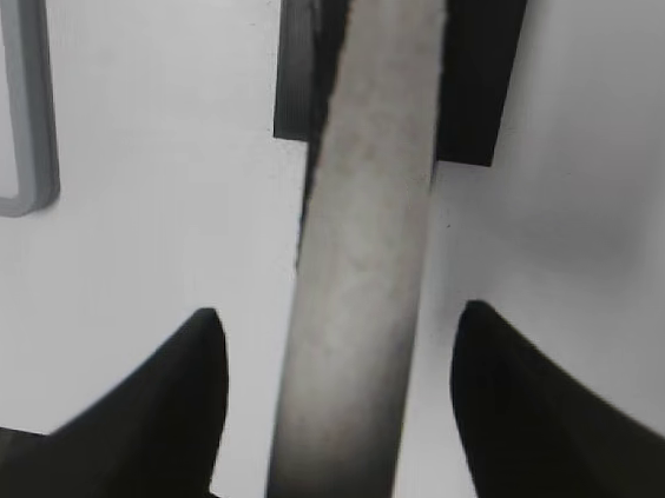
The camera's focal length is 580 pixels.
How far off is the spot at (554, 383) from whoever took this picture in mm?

Approximately 91 millimetres.

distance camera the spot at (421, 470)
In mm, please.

Approximately 265 millimetres.

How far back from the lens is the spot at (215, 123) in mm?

Looks like 211 millimetres.

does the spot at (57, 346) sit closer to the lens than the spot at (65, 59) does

no

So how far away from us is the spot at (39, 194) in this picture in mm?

223 millimetres or so.

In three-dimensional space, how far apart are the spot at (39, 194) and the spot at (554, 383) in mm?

About 202 millimetres.

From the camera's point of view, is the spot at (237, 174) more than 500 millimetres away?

no

